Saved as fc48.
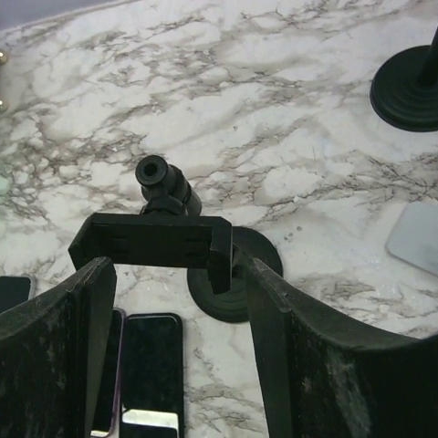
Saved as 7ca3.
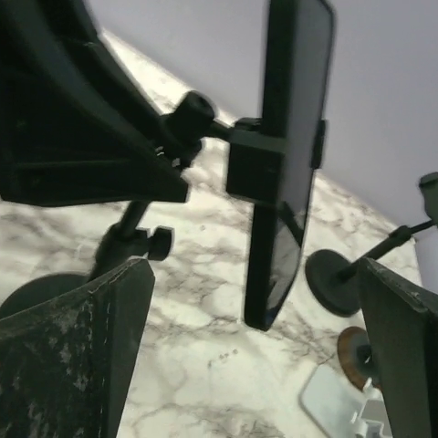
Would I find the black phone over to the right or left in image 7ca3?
right
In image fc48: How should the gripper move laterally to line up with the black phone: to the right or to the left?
left
